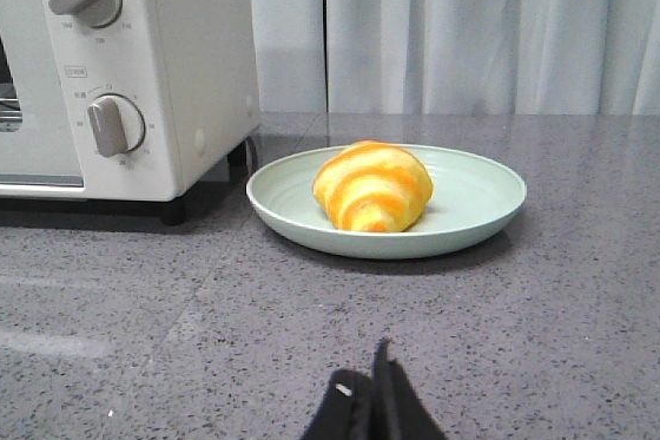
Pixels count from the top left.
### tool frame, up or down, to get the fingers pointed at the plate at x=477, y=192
Down

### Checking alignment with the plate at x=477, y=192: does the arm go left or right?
Right

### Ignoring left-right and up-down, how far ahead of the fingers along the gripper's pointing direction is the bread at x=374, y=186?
26.6 centimeters

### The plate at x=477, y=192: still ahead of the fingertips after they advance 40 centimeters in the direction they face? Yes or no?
No

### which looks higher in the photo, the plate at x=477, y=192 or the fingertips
The plate at x=477, y=192

